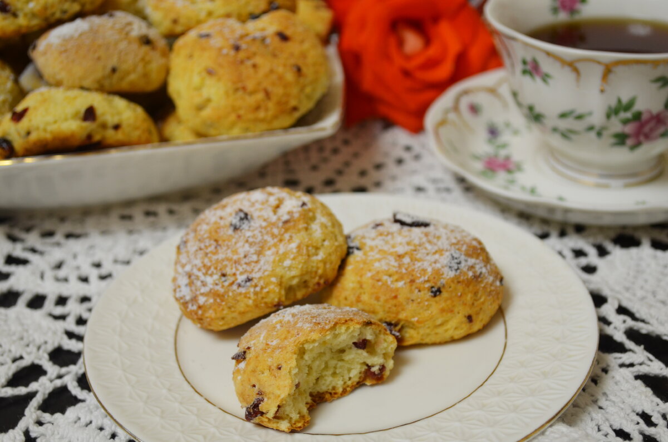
Operator: What distance separates the scone @ column 418, row 279 from the camera?
Robot: It's about 32.2 centimeters away.
Operator: Is the camera more than 20 centimeters away from the broken scone half?
Robot: yes
Operator: distance camera the spot at pixel column 20, row 178
Robot: It's roughly 38.8 centimeters from the lens.
